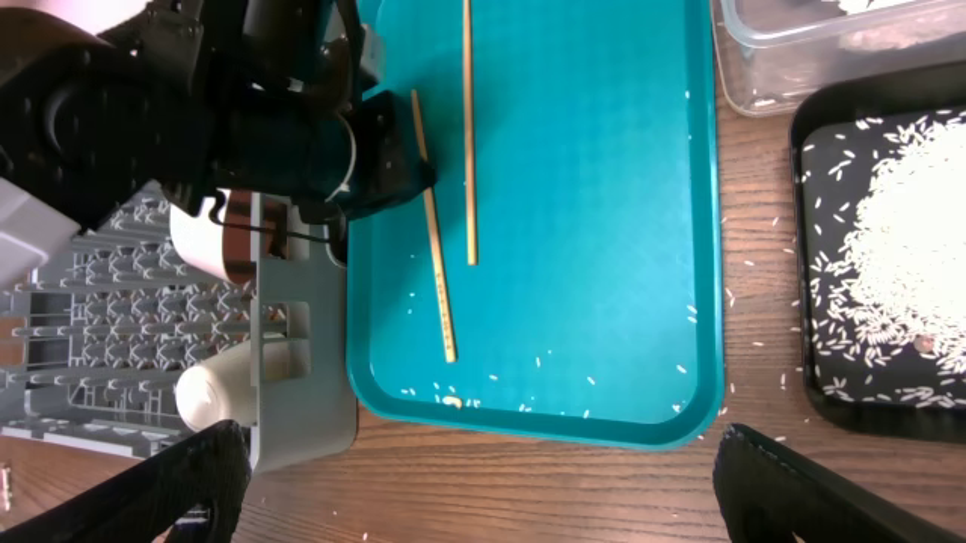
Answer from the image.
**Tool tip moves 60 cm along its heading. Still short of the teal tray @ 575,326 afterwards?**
Nope.

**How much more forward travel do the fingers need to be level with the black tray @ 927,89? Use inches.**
Looks like 8.2 in.

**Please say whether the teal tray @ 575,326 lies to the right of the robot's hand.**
Yep.

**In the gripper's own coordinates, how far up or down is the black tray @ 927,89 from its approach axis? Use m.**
Shift 0.051 m up.

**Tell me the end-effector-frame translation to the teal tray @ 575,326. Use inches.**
Move 2.7 in to the right, 4.6 in down and 9.4 in forward.

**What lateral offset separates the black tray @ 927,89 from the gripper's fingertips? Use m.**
My estimate is 0.240 m to the right.

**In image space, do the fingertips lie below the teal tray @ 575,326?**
Yep.

